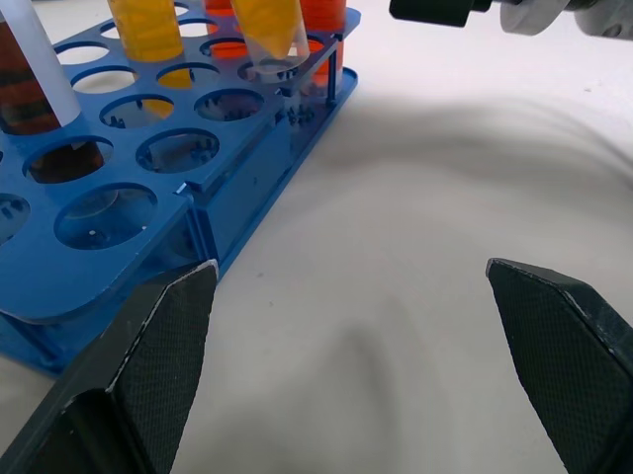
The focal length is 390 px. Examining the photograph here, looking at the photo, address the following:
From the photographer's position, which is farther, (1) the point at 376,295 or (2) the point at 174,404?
(1) the point at 376,295

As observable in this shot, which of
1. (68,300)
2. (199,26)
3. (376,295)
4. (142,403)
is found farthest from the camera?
(199,26)

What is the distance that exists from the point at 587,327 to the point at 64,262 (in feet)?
0.386

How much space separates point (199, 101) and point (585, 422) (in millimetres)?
164

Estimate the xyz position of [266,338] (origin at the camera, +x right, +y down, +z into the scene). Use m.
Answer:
(-0.017, 0.035, 0.138)

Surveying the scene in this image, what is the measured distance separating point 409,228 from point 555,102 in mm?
159

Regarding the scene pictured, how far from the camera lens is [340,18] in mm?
218

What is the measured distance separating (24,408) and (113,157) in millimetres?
84

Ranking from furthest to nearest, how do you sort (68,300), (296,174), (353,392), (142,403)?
(296,174) > (353,392) > (68,300) > (142,403)

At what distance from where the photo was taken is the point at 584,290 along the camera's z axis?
2.87 inches

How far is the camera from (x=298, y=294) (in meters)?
0.150

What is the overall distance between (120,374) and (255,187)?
4.44 inches

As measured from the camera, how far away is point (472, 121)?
0.233m

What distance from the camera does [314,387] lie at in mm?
125

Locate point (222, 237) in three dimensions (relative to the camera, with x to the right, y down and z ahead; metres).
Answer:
(-0.035, 0.000, 0.146)

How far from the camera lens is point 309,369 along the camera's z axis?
12.9 cm

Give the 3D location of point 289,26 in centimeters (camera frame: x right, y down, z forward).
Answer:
(-1.1, -8.8, 16.3)

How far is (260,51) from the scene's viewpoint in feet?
0.548

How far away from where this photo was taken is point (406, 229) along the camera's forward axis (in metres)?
0.173

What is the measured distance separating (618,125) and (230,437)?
0.266 m

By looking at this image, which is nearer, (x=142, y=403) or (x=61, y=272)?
(x=142, y=403)

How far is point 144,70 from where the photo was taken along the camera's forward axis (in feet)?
0.607

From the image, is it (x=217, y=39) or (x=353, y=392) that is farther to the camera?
(x=217, y=39)
